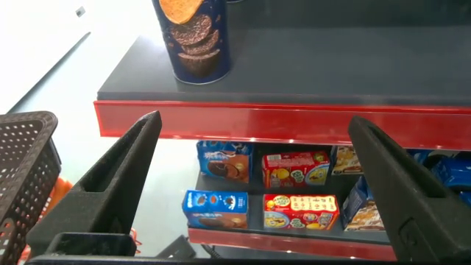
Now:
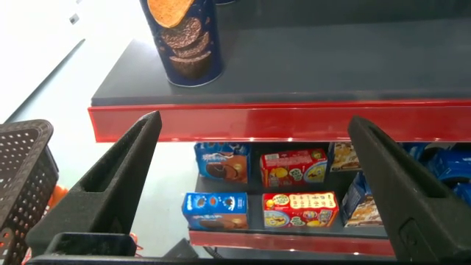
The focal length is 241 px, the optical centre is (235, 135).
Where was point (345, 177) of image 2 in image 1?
[347, 181]
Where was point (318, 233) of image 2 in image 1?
[317, 236]
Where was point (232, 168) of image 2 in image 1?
[233, 167]
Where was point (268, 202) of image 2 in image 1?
[268, 202]
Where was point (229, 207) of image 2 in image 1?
[230, 207]
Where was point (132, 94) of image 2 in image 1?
[139, 89]
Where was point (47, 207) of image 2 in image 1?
[49, 199]
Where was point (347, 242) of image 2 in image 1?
[345, 246]
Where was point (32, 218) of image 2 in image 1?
[33, 209]
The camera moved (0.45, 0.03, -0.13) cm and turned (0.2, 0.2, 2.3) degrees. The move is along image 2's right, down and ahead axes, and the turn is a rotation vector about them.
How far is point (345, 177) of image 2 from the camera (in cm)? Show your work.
In image 1: (347, 181)
Lens distortion: small
Without the rotation = (347, 181) rotated by (-0.2, -0.2, -2.3) degrees = (348, 177)
Shift in x = 348 - 345 = 3 px, too small to triangulate
Estimated depth: about 59.0 cm
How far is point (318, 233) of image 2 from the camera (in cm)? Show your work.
In image 1: (317, 236)
Lens distortion: small
Without the rotation = (317, 236) rotated by (-0.2, -0.2, -2.3) degrees = (320, 234)
Shift in x = 320 - 318 = 2 px, too small to triangulate
Estimated depth: about 51.5 cm
